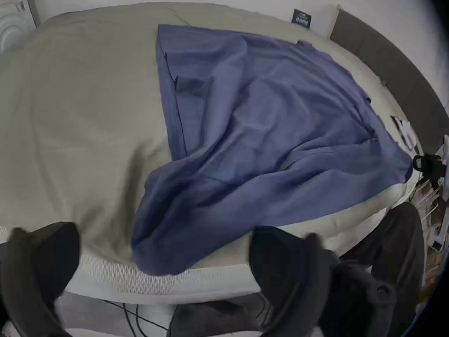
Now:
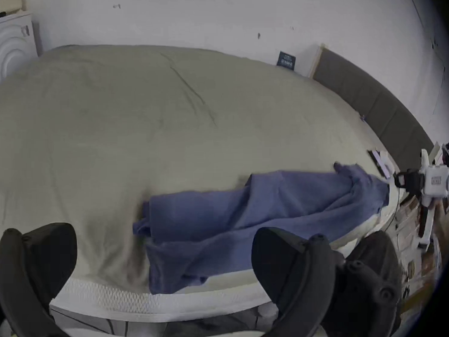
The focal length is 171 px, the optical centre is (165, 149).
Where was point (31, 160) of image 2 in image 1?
[17, 115]
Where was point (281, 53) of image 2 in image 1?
[296, 10]
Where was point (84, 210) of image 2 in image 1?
[62, 158]
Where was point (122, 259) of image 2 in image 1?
[104, 219]
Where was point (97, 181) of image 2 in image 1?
[81, 124]
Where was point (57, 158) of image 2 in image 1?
[41, 108]
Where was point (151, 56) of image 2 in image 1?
[153, 10]
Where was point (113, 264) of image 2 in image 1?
[91, 226]
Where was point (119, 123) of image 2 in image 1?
[113, 65]
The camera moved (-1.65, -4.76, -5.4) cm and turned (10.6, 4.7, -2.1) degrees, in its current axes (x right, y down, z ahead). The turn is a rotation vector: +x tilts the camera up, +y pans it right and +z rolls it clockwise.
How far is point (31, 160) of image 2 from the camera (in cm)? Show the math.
Same point in image 1: (17, 115)
Lens distortion: too large to triangulate
Depth ≈ 25.3 cm
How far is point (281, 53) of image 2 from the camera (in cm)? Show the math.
Same point in image 1: (296, 10)
Lens distortion: too large to triangulate
Depth ≈ 98.2 cm
